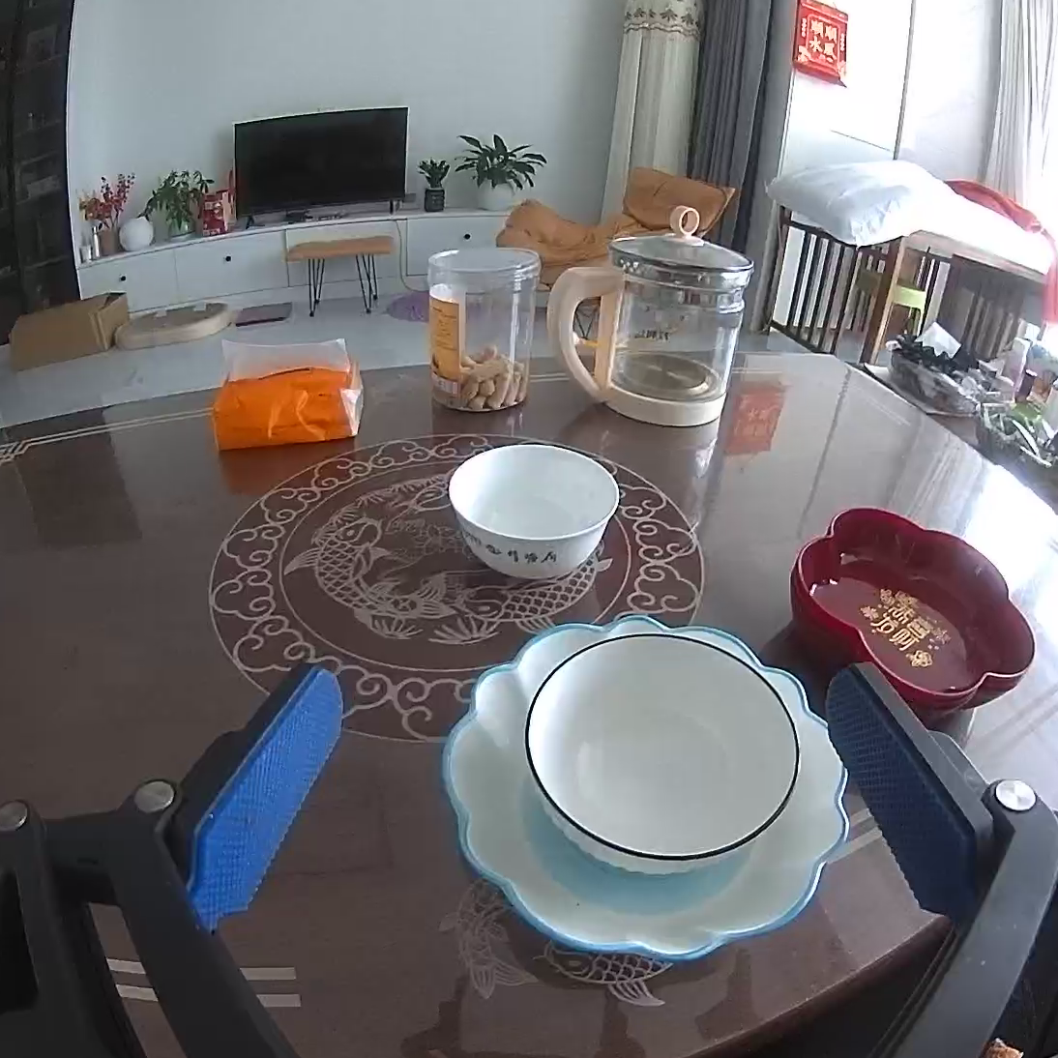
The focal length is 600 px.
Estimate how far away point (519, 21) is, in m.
2.179
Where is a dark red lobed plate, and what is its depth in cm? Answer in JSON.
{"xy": [908, 600], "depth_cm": 37.1}
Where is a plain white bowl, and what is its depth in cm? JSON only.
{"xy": [532, 508], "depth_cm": 41.8}
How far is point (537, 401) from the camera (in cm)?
62.1
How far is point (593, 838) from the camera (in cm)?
18.3
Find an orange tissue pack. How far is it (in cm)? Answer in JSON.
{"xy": [284, 395], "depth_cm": 49.2}
